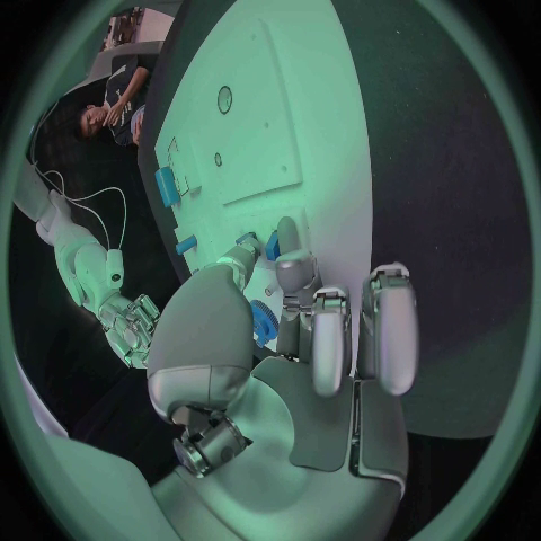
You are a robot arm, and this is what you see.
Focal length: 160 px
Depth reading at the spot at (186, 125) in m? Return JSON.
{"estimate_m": 0.155}
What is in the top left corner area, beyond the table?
A person in a dark shirt
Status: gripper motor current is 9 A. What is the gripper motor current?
The gripper motor current is 9 A.
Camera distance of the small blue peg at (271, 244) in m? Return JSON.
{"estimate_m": 0.131}
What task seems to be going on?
A robot hand seems to be picking up a small blue part from a table.
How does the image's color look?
The image has a strong green tint, with dark areas around the table.
